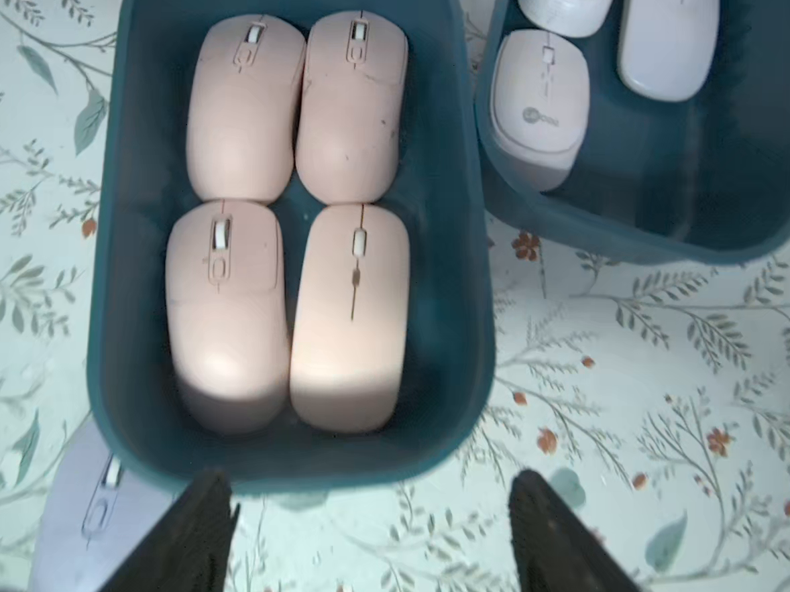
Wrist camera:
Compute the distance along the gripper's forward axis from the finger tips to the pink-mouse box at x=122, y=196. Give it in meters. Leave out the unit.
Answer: 0.133
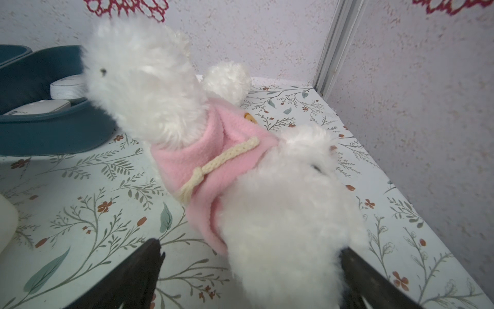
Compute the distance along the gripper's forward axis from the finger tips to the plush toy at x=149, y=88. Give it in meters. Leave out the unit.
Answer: 0.026
